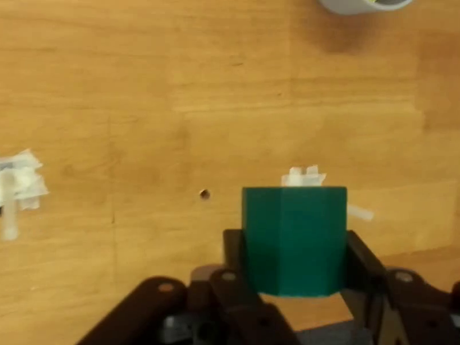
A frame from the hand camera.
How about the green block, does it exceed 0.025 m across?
Yes

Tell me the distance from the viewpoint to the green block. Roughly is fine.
Around 0.15 m

